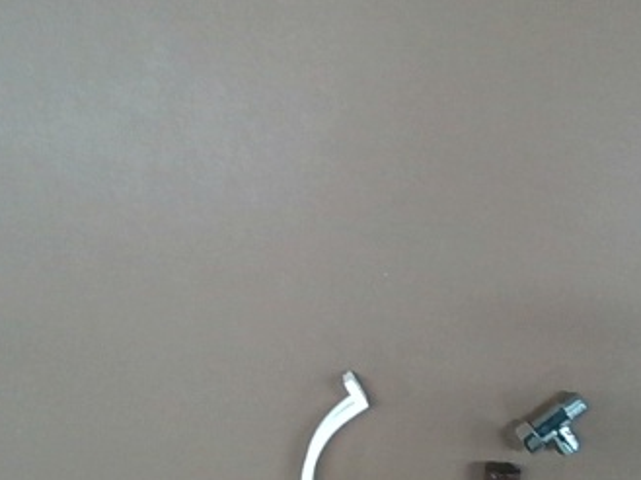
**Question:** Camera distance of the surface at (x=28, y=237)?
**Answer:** 24.4 in

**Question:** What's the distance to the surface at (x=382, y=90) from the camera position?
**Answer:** 23.4 in

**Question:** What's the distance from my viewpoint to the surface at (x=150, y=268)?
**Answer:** 24.2 in

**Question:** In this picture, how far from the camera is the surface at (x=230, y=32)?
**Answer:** 23.7 in

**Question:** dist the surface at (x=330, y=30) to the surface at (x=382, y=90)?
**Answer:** 2.4 in

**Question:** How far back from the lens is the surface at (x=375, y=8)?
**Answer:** 23.3 in

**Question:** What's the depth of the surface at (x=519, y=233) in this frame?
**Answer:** 23.3 in

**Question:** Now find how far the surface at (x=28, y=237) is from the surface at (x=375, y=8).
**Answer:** 12.7 in

